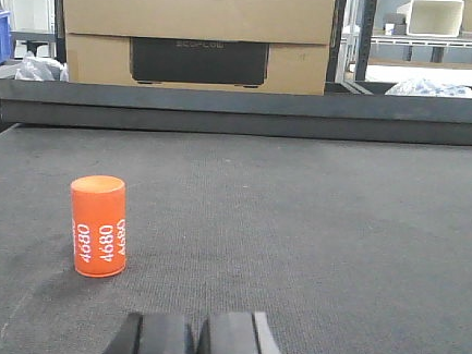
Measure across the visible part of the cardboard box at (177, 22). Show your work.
Actual span ≈ 46.5 cm
Edge pixels: (65, 17), (332, 29)
Apparent span = √((332 - 65)² + (29 - 17)²) = 267 px
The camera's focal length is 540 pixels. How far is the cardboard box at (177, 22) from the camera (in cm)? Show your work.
Distance from the camera = focal length · actual span / apparent span = 540 · 46.5 / 267 = 94.0 cm
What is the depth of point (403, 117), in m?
0.93
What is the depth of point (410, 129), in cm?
94.0
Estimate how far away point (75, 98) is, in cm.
95.2
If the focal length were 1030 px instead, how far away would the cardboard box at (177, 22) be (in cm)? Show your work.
Distance from the camera = focal length · actual span / apparent span = 1030 · 46.5 / 267 = 179.4 cm
